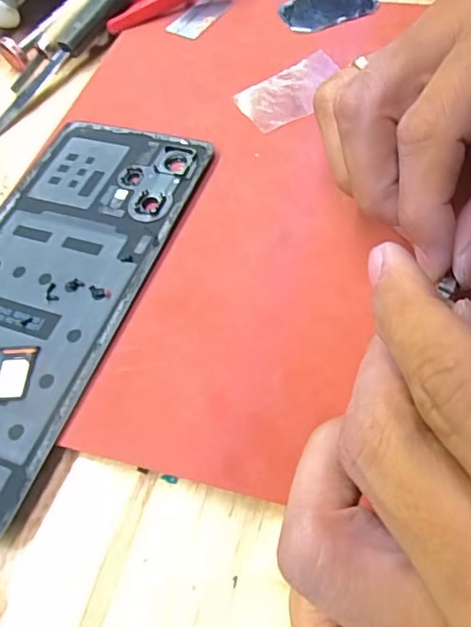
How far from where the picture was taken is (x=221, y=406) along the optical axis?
0.165 metres

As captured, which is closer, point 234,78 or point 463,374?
point 463,374

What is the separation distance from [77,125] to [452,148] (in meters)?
0.167

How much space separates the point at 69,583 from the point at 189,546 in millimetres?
34

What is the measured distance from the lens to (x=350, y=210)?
0.195 m

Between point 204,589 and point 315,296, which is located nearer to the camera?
point 204,589

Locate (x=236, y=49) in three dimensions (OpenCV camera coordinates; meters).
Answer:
(0.001, -0.132, 0.258)

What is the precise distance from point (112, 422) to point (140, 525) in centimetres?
3.1

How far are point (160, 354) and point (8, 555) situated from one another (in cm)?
6.9

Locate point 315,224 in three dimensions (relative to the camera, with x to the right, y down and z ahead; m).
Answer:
(0.030, -0.033, 0.195)

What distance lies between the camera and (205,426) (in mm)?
163

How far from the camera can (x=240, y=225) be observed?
0.659ft

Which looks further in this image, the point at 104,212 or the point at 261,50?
the point at 261,50

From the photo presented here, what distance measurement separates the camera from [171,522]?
158mm

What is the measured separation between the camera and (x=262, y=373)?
16.9cm

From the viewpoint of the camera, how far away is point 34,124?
0.256m

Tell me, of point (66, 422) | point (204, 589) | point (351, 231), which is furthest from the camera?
point (351, 231)

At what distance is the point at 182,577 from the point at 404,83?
15.4 cm

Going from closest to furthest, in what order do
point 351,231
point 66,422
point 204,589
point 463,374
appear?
1. point 463,374
2. point 204,589
3. point 66,422
4. point 351,231

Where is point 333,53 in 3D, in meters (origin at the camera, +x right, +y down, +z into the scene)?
(0.047, -0.126, 0.246)

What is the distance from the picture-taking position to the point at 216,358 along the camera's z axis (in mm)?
173

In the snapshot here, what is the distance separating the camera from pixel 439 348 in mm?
100
